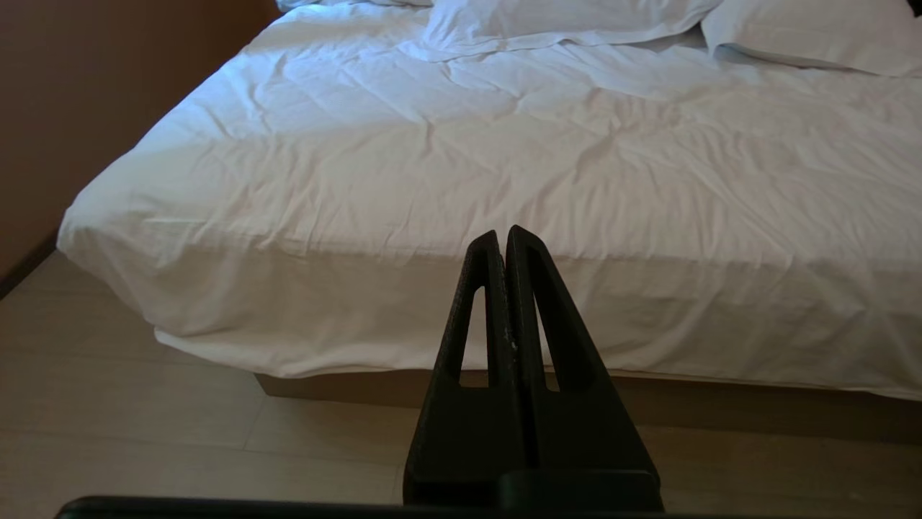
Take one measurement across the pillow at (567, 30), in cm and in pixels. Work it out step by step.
True size: about 60.3 cm
Endpoints: (425, 30), (686, 30)
Size in pixels = 686 - 425 = 261 px
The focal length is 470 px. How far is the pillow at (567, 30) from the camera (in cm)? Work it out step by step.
Depth = focal length * true size / size in pixels = 470 * 60.3 / 261 = 108.6 cm
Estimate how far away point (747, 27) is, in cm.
92.4
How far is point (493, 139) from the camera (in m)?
0.791
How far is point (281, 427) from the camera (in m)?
1.102
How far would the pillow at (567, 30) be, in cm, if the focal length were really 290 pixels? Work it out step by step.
Depth = focal length * true size / size in pixels = 290 * 60.3 / 261 = 67.0 cm
